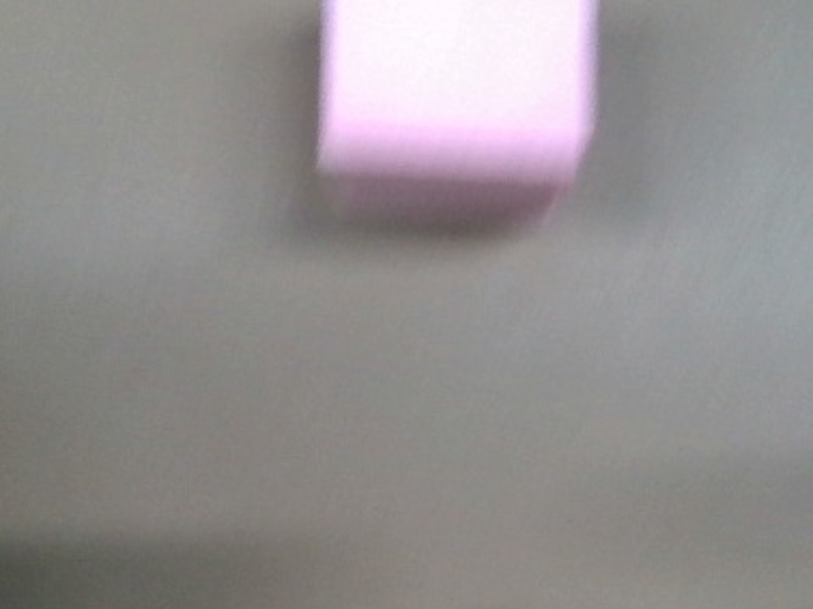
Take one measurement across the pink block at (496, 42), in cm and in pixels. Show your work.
Physical size ~ 6.1 cm
Edge pixels: (324, 37), (595, 45)
Size in the image = sqrt((595 - 324)**2 + (45 - 37)**2) = 271 px
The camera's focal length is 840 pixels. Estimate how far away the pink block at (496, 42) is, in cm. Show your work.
Depth = focal length * physical size / size in the image = 840 * 6.1 / 271 = 18.9 cm
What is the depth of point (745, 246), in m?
0.245
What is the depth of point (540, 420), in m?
0.244
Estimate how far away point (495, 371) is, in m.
0.245
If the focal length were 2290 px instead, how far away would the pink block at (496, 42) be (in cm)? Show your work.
Depth = focal length * physical size / size in the image = 2290 * 6.1 / 271 = 51.5 cm
